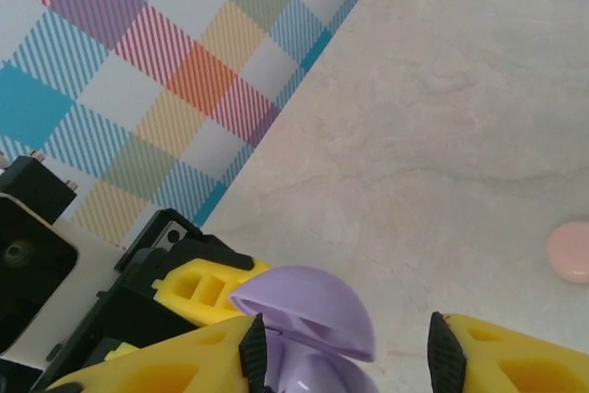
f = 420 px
Scanning the gripper left-to-right across the camera view, does it line up with the pink disc near <579, 248> before or after crossing where it is now? Answer in JSON. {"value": "after"}
Measured horizontally, which side edge of the photo is a longer distance from the pink disc near <579, 248>: right or left? Answer in JSON. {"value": "left"}
